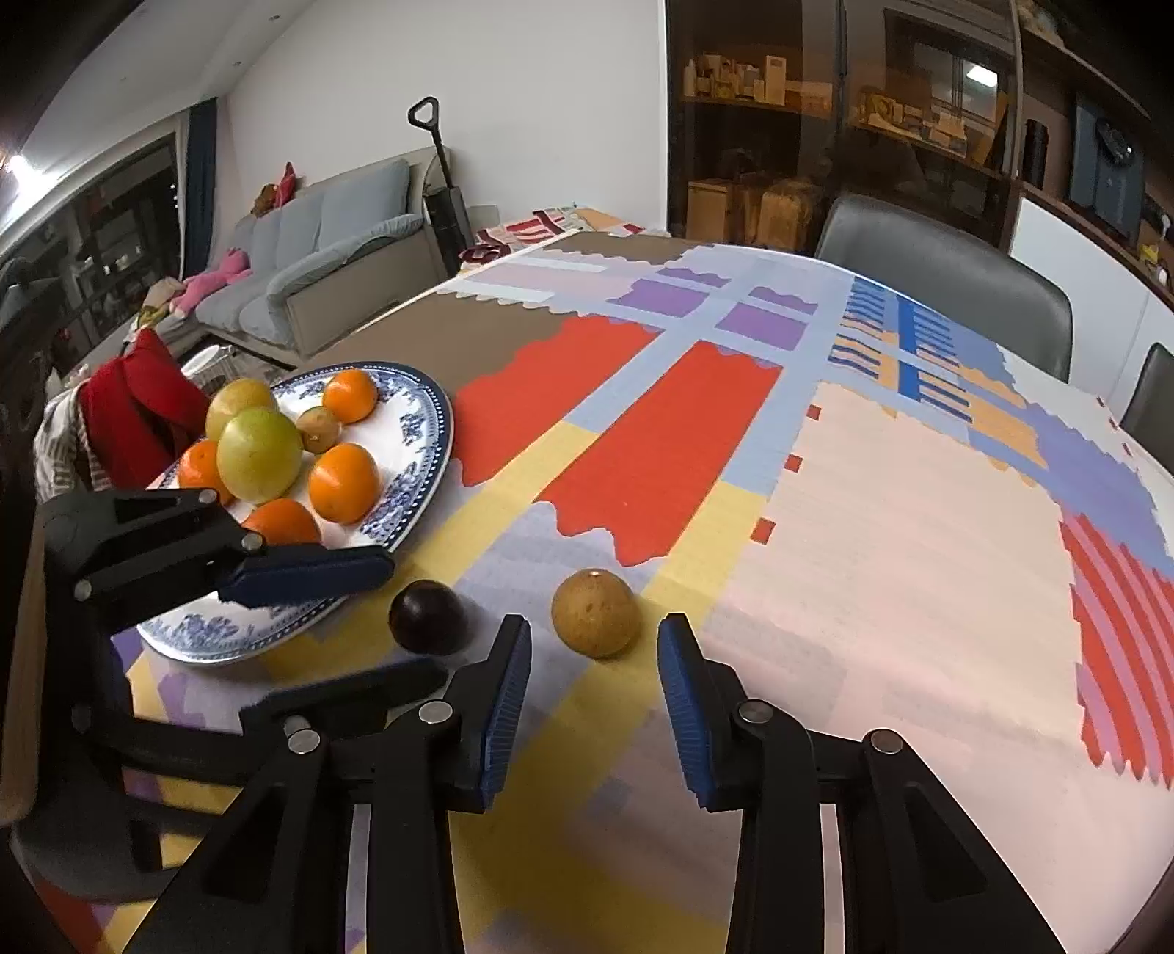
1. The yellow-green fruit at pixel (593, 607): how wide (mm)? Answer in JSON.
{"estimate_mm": 28}
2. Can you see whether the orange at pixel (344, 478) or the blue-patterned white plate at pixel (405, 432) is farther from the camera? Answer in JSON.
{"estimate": "blue-patterned white plate"}
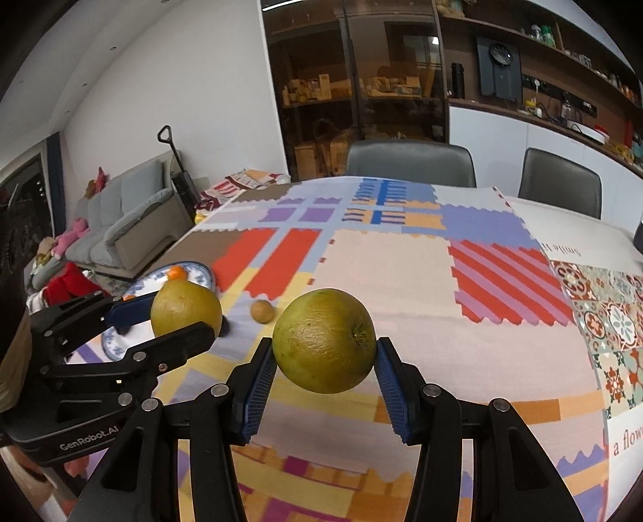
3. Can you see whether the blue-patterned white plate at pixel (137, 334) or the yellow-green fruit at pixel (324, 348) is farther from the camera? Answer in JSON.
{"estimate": "blue-patterned white plate"}
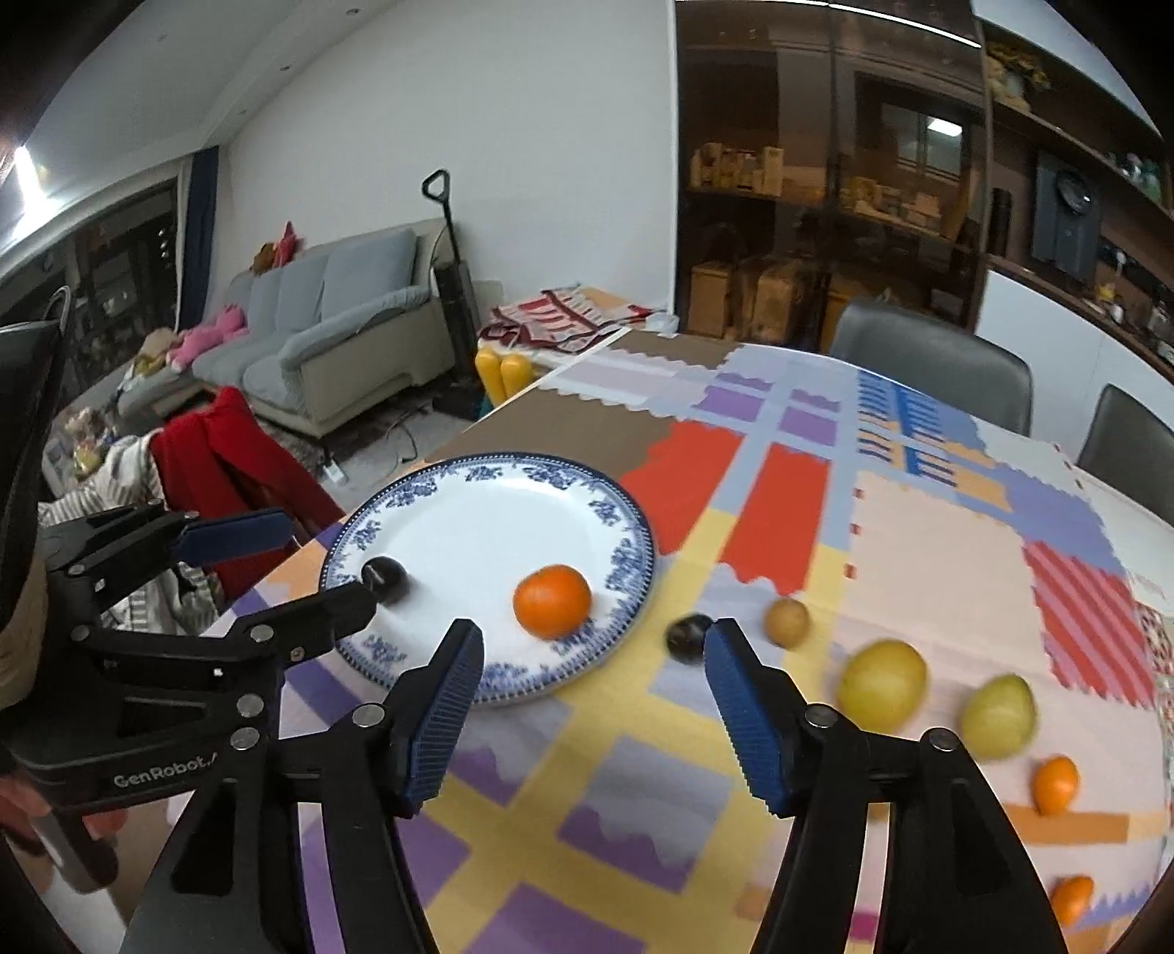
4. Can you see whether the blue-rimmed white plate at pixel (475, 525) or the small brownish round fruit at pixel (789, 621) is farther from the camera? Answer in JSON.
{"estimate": "blue-rimmed white plate"}
